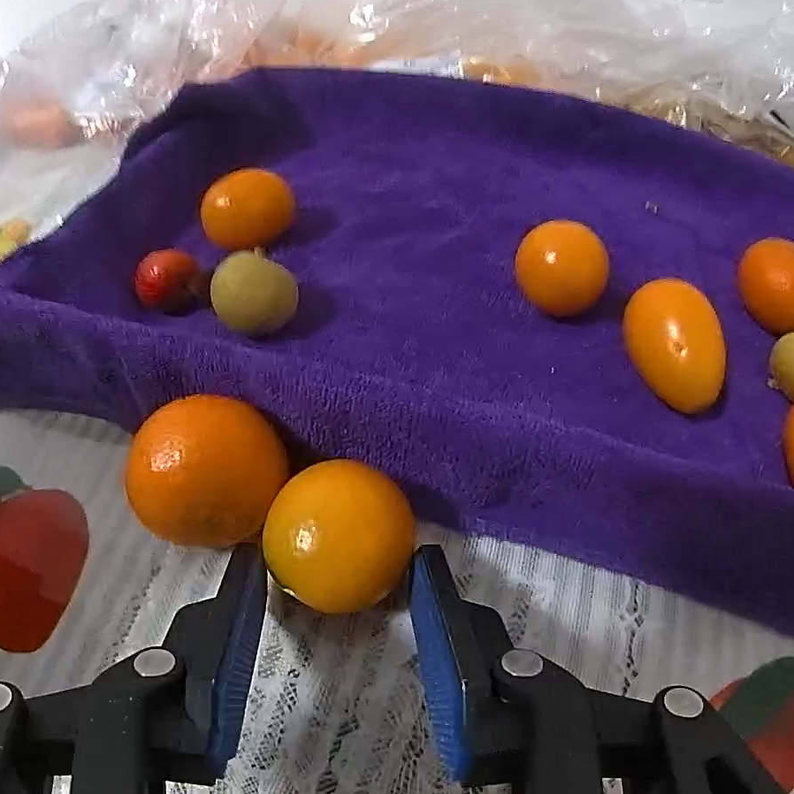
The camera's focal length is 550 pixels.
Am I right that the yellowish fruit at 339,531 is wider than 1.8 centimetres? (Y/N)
Y.
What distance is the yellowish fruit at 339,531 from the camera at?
10.8 centimetres.
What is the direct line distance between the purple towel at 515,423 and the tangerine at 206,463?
6.6 centimetres.
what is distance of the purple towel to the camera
10.8 centimetres.
